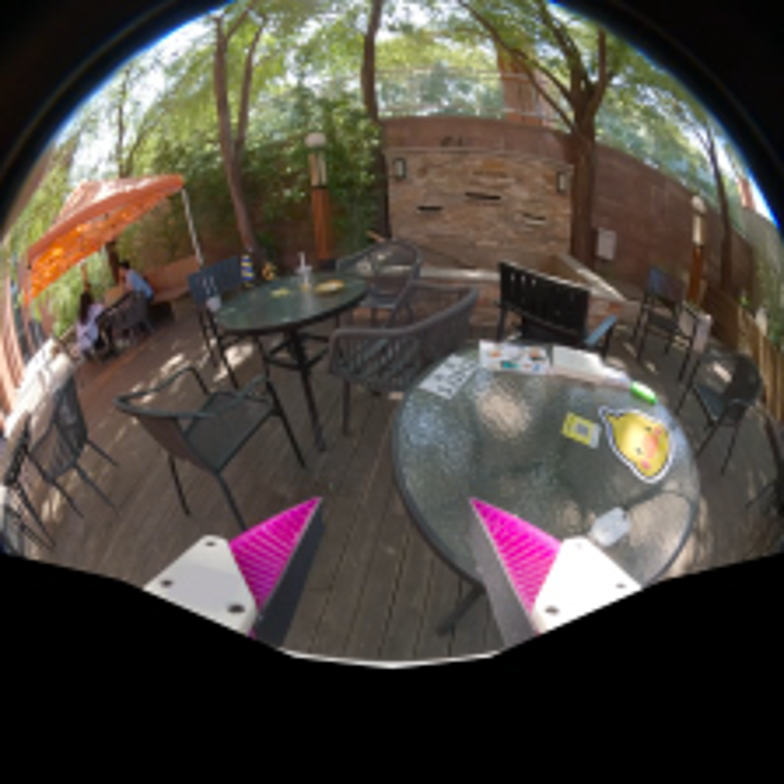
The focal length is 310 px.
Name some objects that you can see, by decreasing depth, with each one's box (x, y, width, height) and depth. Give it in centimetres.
- lamp post: [304, 133, 28, 133], 246.2 cm
- black metal chair: [189, 256, 56, 132], 199.2 cm
- black metal chair: [497, 262, 119, 95], 120.7 cm
- black metal chair: [116, 364, 188, 164], 108.5 cm
- gray wicker chair: [329, 280, 151, 154], 98.6 cm
- white paper sheet: [420, 357, 56, 42], 77.5 cm
- white book: [550, 346, 80, 42], 75.0 cm
- green object: [630, 382, 28, 24], 63.7 cm
- yellow card: [564, 413, 34, 35], 58.6 cm
- yellow cartoon mouse pad: [598, 406, 74, 77], 53.3 cm

